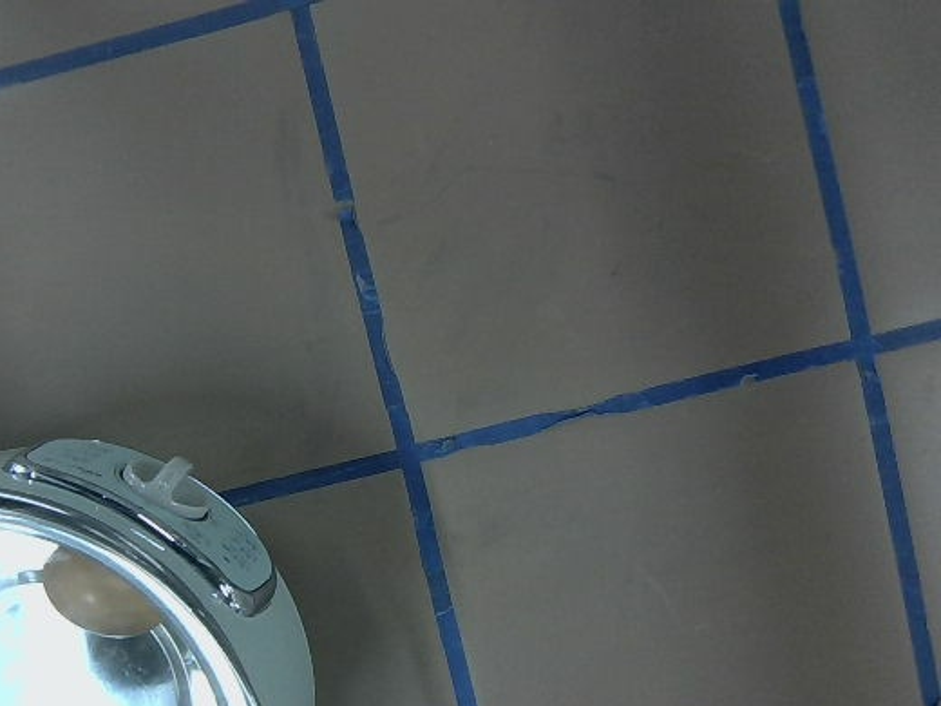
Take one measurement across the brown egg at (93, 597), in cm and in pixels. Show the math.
True size: about 5.3 cm
Edge pixels: (45, 565), (144, 631)
Size in pixels = sqrt((144 - 45)^2 + (631 - 565)^2) = 119 px
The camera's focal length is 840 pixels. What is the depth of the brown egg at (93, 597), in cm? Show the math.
Distance from the camera = focal length * true size / size in pixels = 840 * 5.3 / 119 = 37.4 cm
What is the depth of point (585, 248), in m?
0.42
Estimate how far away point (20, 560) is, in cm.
39.2
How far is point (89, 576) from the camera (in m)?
0.36
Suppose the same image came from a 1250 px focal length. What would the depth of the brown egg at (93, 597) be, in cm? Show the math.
Distance from the camera = focal length * true size / size in pixels = 1250 * 5.3 / 119 = 55.7 cm
